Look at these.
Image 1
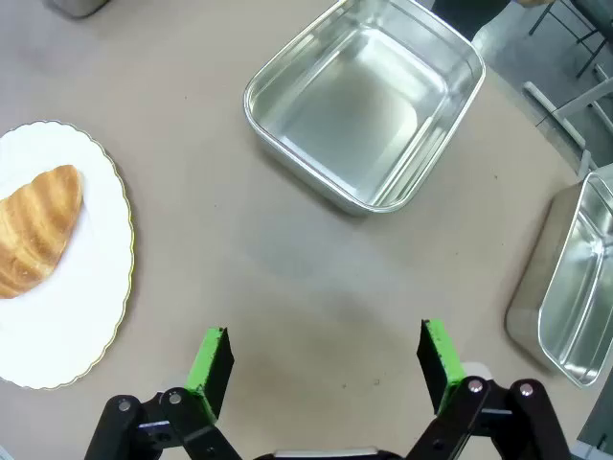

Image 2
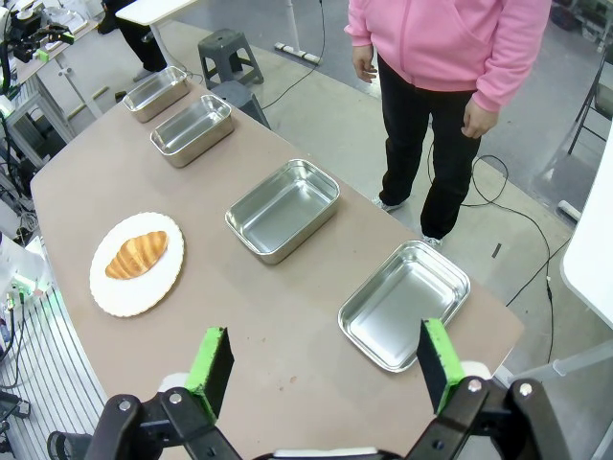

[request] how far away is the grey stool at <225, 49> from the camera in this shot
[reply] about 79 in
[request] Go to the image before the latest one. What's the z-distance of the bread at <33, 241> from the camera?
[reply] about 8 in
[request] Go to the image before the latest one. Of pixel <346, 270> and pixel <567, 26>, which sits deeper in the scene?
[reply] pixel <567, 26>
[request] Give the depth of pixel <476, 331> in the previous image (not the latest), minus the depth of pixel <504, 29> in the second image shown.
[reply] -11 in
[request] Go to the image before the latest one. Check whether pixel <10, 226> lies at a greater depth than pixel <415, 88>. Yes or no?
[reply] no
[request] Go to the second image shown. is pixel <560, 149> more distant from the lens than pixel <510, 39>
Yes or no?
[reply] yes
